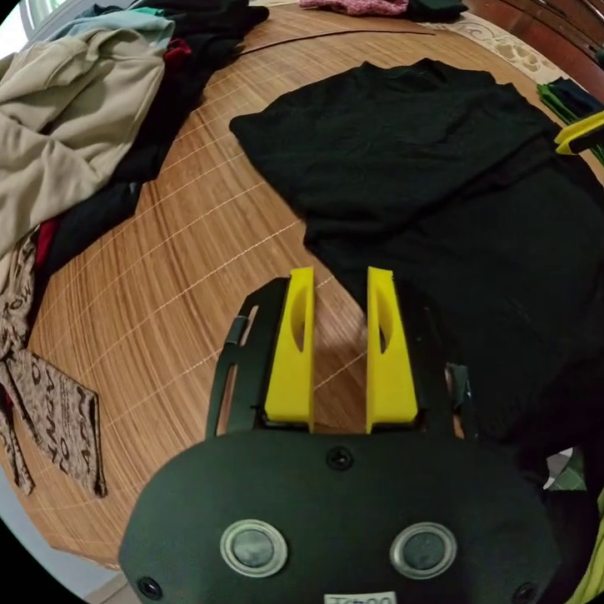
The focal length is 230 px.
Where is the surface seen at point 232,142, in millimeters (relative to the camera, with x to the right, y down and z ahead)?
(-111, -227, 287)

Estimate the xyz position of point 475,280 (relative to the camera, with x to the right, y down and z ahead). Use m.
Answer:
(0.177, -0.019, 0.198)

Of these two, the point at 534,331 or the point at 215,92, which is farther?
the point at 215,92

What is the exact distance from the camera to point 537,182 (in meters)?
0.21

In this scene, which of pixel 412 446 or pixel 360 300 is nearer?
pixel 412 446

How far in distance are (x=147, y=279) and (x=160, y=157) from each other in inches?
7.90

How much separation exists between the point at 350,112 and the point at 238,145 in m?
0.17

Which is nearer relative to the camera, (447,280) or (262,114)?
(447,280)

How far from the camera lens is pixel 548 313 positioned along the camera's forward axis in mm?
175

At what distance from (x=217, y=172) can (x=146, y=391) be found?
0.908 ft

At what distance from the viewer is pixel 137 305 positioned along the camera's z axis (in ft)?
0.79

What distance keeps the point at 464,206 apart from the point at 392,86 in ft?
0.94

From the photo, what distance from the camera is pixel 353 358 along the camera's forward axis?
8.13 inches

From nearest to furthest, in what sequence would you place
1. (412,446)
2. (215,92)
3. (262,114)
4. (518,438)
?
(412,446)
(518,438)
(262,114)
(215,92)

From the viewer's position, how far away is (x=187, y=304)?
0.766 ft

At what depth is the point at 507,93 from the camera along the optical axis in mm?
245

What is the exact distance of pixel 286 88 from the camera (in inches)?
12.19

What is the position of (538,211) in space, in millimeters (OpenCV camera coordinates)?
(328, -120, 200)

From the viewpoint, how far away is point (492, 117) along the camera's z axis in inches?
9.25

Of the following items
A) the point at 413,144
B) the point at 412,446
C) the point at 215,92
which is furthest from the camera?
the point at 215,92

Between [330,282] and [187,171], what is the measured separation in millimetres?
258

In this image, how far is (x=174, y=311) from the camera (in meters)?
0.23

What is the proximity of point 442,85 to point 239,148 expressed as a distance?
0.41 m
